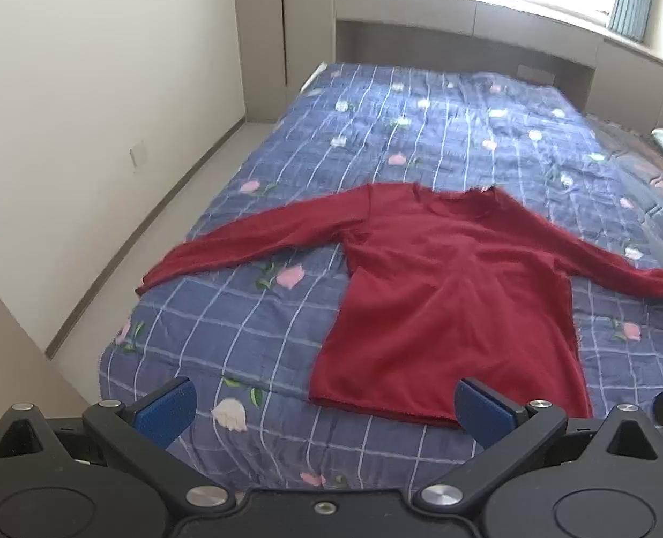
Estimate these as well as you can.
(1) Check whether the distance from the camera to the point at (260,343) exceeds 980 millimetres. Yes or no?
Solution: no
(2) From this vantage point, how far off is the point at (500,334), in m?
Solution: 0.553
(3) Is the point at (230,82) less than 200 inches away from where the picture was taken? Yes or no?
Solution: yes
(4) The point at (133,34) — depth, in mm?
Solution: 1222
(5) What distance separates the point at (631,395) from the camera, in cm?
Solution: 46.7
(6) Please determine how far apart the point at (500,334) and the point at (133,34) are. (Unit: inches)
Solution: 62.1
